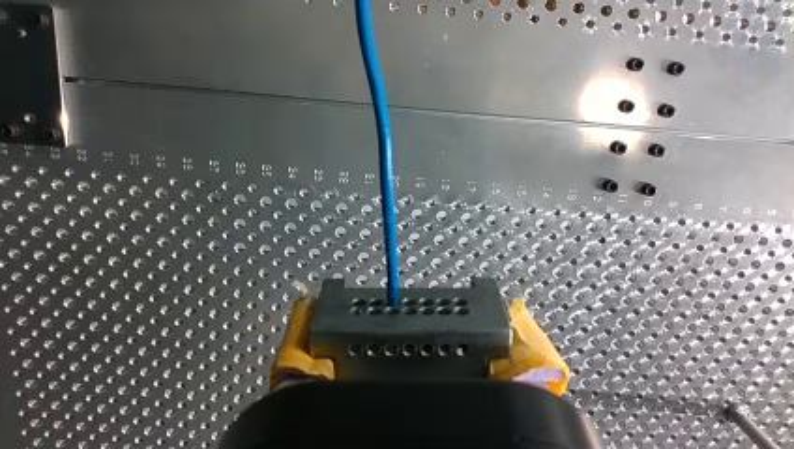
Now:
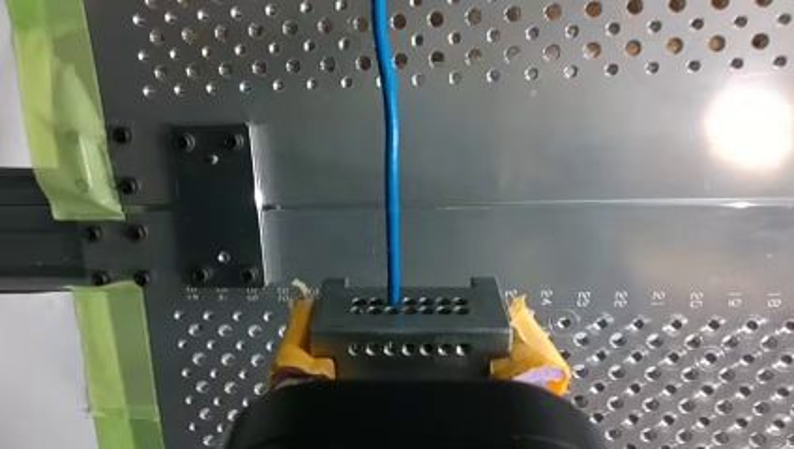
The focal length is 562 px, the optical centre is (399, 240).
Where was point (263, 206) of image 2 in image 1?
[64, 78]
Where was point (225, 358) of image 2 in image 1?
[32, 206]
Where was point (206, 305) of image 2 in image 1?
[15, 160]
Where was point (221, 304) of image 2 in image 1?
[28, 159]
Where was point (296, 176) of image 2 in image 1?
[94, 55]
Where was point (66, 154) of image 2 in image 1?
out of view
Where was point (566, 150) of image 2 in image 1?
[307, 58]
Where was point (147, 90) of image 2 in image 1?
out of view
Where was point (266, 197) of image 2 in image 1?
[68, 71]
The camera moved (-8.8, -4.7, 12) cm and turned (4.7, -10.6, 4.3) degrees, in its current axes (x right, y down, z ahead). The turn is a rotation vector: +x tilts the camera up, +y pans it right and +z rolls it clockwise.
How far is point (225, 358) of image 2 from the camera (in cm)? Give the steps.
Same point in image 1: (32, 206)
Lens distortion: small
With the camera's turn undone = (32, 206) rotated by (-4.7, 10.6, -4.3) degrees = (166, 275)
Shift in y = 275 − 358 = -83 px
Pixels from centre = 275 − 240 = 35 px
Depth = (focal length × move down − pixels from centre × move ahead) / shift = (562 × (-4.7) − 35 × 12) / (-83) = (-2641.4 − 420) / (-83) = -3061.4 / (-83) = 36.9 cm
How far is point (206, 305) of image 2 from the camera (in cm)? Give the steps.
Same point in image 1: (15, 160)
Lens distortion: small
With the camera's turn undone = (15, 160) rotated by (-4.7, 10.6, -4.3) degrees = (151, 234)
Shift in y = 234 − 305 = -71 px
Pixels from centre = 234 − 240 = -6 px
Depth = (focal length × move down − pixels from centre × move ahead) / shift = (562 × (-4.7) − (-6) × 12) / (-71) = (-2641.4 − (-72)) / (-71) = -2569.4 / (-71) = 36.2 cm
